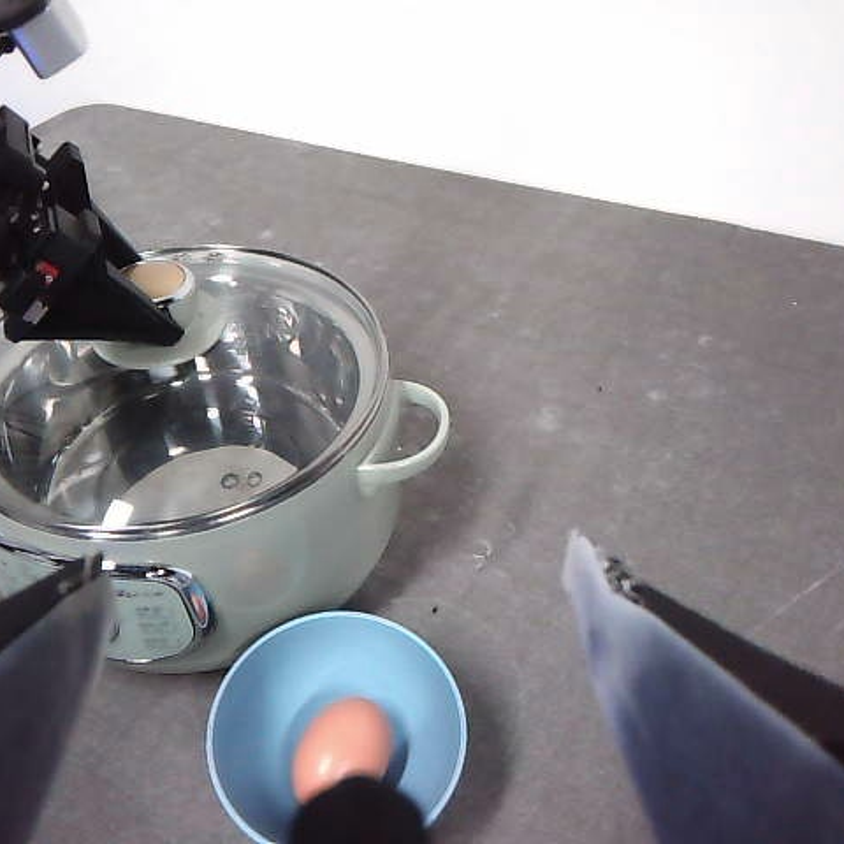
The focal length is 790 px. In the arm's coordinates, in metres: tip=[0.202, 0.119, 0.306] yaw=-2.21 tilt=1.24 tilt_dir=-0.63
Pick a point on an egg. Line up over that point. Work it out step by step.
Egg: pixel (341, 748)
Going straight down, the gripper lands: below the image
Gap right in the image ≈ -0.003 m
Gap up in the image ≈ 0.101 m
Image right, in the arm's axes = (cos(yaw), sin(yaw)) = (cos(-2.21), sin(-2.21)) = (-0.597, -0.803)
Image up, in the arm's axes = (-sin(yaw), cos(yaw)) = (0.803, -0.597)
Move = gap right × image right + gap up × image up = -0.003 × (-0.597, -0.803) + 0.101 × (0.803, -0.597) = (0.083, -0.058) m
New position = tip + move = (0.202, 0.119) + (0.083, -0.058) = (0.285, 0.061) m
Length of the move = √(0.083² + (-0.058)²) = 0.101 m
Lined up before moving (within 0.02 m)? 0.101 ≥ 0.02, so no
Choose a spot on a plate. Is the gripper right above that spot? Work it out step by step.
Plate: pixel (236, 705)
Going straight down, the gripper lands: below the image
Gap right in the image ≈ -0.054 m
Gap up in the image ≈ 0.118 m
Image right, in the arm's axes = (cos(yaw), sin(yaw)) = (cos(-2.21), sin(-2.21)) = (-0.597, -0.803)
Image up, in the arm's axes = (-sin(yaw), cos(yaw)) = (0.803, -0.597)
Move = gap right × image right + gap up × image up = -0.054 × (-0.597, -0.803) + 0.118 × (0.803, -0.597) = (0.127, -0.027) m
New position = tip + move = (0.202, 0.119) + (0.127, -0.027) = (0.329, 0.092) m
Length of the move = √(0.127² + (-0.027)²) = 0.130 m
Lined up (within 0.02 m)? 0.130 ≥ 0.02, so no
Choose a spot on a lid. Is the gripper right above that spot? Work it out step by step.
Lid: pixel (176, 424)
Going straight down, the gripper lands: below the image
Gap right in the image ≈ -0.114 m
Gap up in the image ≈ 0.310 m
Image right, in the arm's axes = (cos(yaw), sin(yaw)) = (cos(-2.21), sin(-2.21)) = (-0.597, -0.803)
Image up, in the arm's axes = (-sin(yaw), cos(yaw)) = (0.803, -0.597)
Move = gap right × image right + gap up × image up = -0.114 × (-0.597, -0.803) + 0.310 × (0.803, -0.597) = (0.317, -0.094) m
New position = tip + move = (0.202, 0.119) + (0.317, -0.094) = (0.519, 0.025) m
Length of the move = √(0.317² + (-0.094)²) = 0.331 m
Lined up (within 0.02 m)? 0.331 ≥ 0.02, so no
